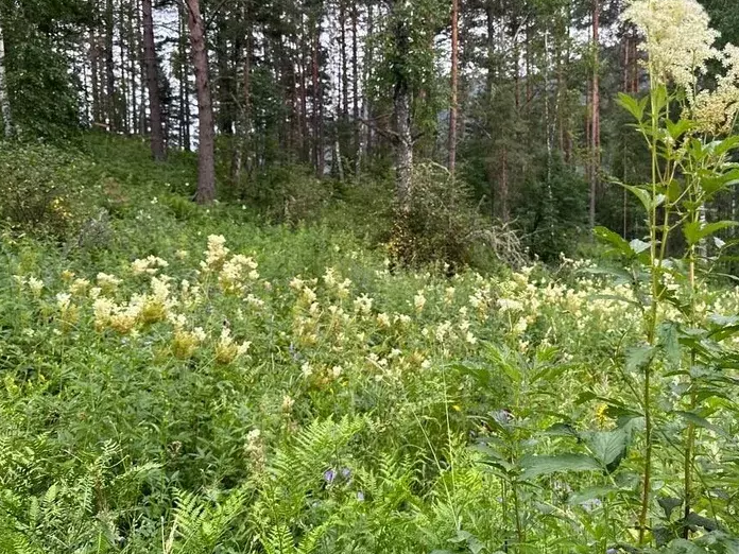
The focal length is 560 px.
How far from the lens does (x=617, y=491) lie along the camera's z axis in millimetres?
1126

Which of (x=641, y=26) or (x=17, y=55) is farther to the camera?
(x=17, y=55)

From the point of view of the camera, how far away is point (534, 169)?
65.5 feet

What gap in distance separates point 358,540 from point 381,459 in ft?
2.24

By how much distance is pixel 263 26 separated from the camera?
22596mm

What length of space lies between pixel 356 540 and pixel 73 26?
27.6 meters

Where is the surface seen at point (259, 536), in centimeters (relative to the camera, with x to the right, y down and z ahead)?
(-32, 77, 177)

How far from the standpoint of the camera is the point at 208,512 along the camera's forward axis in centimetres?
187

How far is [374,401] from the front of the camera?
295cm

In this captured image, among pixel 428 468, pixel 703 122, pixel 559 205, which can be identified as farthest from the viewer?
pixel 559 205

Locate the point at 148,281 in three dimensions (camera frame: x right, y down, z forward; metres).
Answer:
(-1.81, 0.03, 4.91)

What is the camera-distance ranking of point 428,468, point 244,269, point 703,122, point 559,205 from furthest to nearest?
1. point 559,205
2. point 244,269
3. point 428,468
4. point 703,122

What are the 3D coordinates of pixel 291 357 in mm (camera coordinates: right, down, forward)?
(-443, 464, 3404)

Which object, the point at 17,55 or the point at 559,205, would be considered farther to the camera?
the point at 559,205

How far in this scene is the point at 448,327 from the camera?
3755mm

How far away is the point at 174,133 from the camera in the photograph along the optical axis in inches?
1364

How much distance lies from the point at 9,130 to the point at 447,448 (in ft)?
41.7

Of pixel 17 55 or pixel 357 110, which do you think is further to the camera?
pixel 357 110

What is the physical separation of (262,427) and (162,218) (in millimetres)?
6933

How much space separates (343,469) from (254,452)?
1.10 feet

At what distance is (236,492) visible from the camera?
189cm

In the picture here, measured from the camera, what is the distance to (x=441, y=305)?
4.93 m

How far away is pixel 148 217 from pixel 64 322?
547 centimetres
